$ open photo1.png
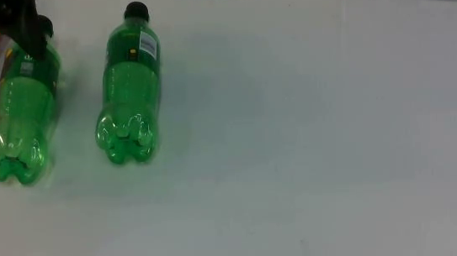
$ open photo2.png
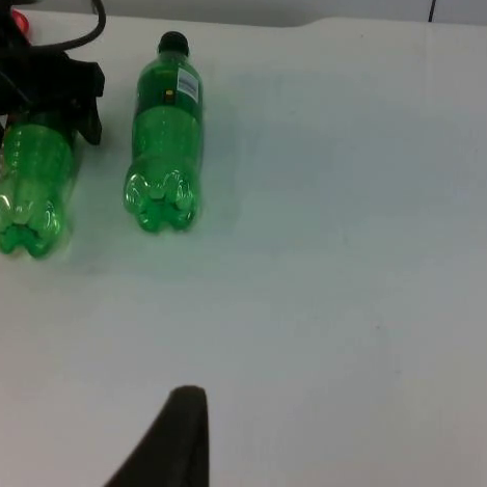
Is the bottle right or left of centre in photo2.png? Left.
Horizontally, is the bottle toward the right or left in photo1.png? Left.
